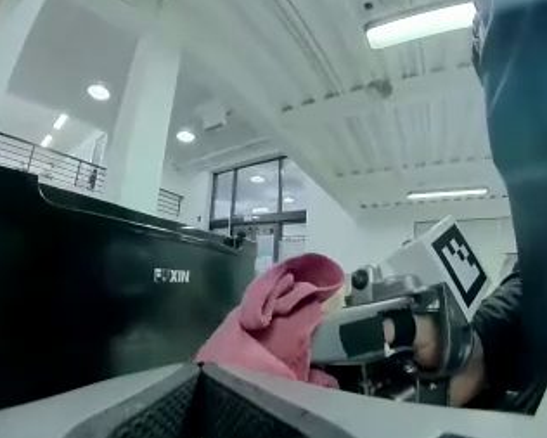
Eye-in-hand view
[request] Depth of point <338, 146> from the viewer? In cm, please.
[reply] Maybe 342.9 cm.
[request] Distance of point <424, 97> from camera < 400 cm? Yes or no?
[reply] Yes
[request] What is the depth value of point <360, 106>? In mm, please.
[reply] The depth is 2364 mm.
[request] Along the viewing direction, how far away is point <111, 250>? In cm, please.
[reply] Estimated at 20.3 cm.
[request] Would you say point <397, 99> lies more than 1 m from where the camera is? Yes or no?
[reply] Yes
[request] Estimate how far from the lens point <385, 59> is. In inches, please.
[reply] It's 79.0 in away.
